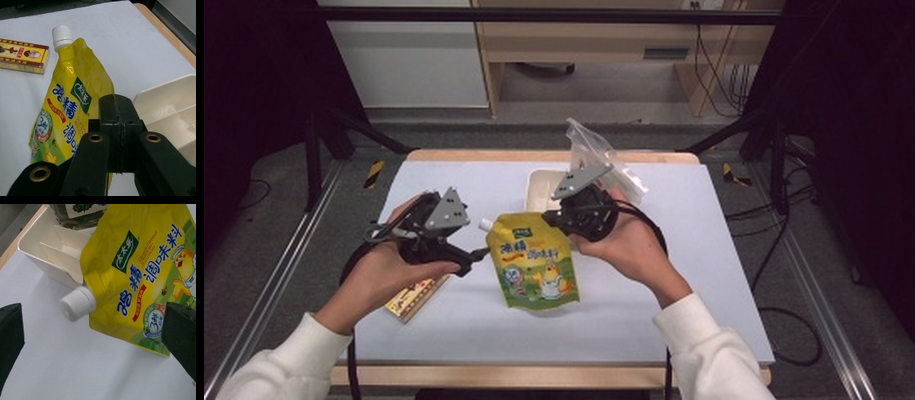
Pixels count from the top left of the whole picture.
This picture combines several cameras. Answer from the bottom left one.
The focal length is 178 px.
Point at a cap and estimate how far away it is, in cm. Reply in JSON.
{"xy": [77, 304], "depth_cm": 12.1}
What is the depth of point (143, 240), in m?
0.16
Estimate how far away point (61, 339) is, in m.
0.30
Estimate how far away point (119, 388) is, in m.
0.24
